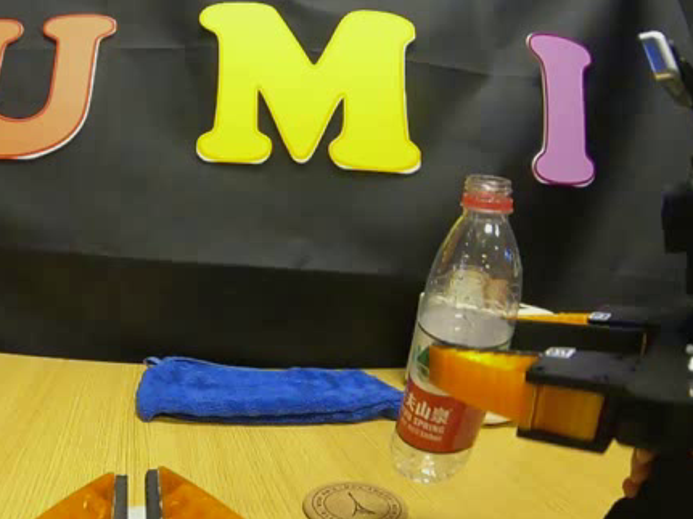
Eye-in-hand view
In camera coordinates, the coaster at pixel x=354, y=508 has a depth of 382 mm.
Going straight from the spot at x=150, y=347 to the coaster at pixel x=354, y=508 covers 450 mm.
The camera sees the spot at x=119, y=228 at a depth of 671 mm.
In camera coordinates, the spot at x=340, y=108 has a depth of 751 mm.
The photo places the spot at x=283, y=12 at a depth of 732 mm.
The segment joining the spot at x=296, y=206 and the spot at x=283, y=12 has a length of 356 mm.
